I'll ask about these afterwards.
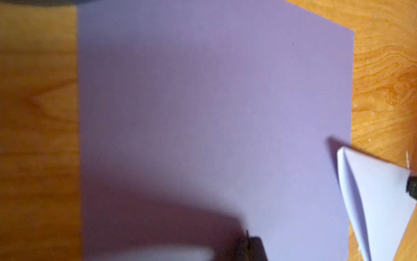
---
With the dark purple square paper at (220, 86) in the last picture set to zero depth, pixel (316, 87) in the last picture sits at 1.1 inches.
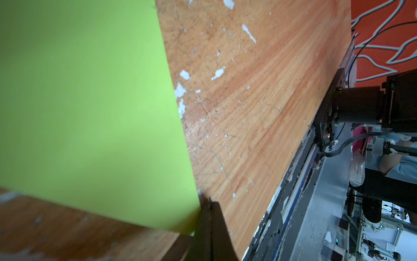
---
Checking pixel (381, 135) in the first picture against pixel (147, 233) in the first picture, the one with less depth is pixel (147, 233) in the first picture.
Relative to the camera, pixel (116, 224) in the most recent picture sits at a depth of 2.5 inches.
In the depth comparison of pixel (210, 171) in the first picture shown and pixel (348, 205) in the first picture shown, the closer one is pixel (210, 171) in the first picture shown.
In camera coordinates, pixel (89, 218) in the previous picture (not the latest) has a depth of 2.8 inches.
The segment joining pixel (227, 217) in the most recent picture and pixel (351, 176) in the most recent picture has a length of 30.0 inches.
